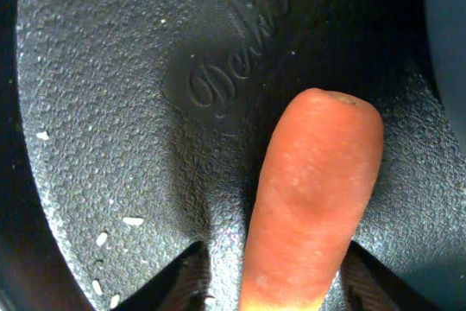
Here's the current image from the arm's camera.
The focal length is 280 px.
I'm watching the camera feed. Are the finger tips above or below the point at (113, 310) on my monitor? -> In the picture, the finger tips are above the point at (113, 310).
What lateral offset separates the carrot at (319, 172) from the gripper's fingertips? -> 11 mm to the right, roughly.
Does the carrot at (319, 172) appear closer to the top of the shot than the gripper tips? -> Yes.
